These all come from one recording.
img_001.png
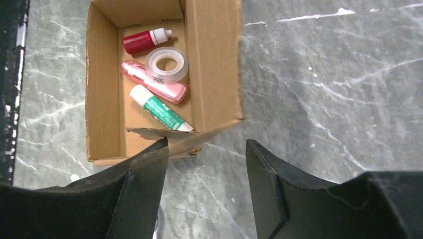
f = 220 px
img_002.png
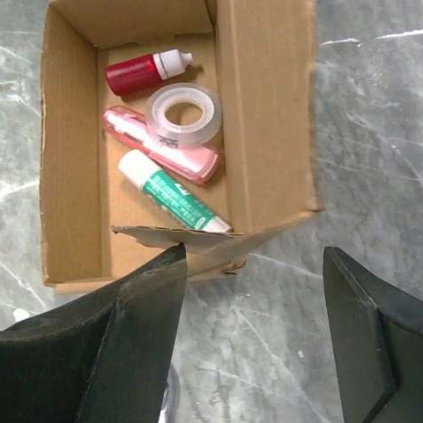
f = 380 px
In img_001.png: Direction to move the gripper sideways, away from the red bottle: right.
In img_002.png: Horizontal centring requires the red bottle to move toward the right.
